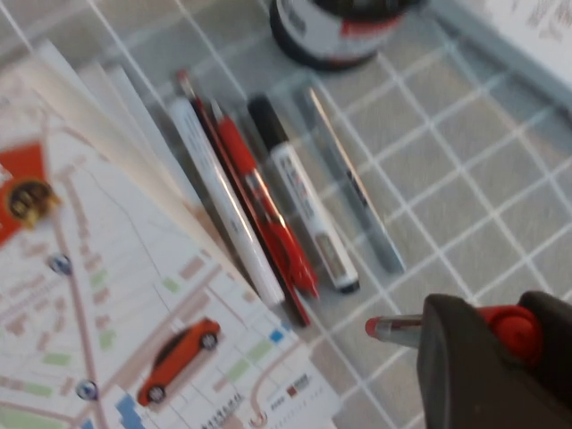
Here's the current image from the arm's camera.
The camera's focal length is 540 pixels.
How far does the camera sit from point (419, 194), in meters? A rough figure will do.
Estimated at 0.36 m.
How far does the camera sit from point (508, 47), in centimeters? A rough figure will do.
Roughly 36 cm from the viewpoint.
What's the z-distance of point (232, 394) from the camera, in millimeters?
Around 302 mm.
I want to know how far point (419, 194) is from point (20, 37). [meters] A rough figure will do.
Around 0.27 m, point to point.
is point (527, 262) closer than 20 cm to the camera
nope
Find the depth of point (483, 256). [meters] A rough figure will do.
I'd estimate 0.36 m.
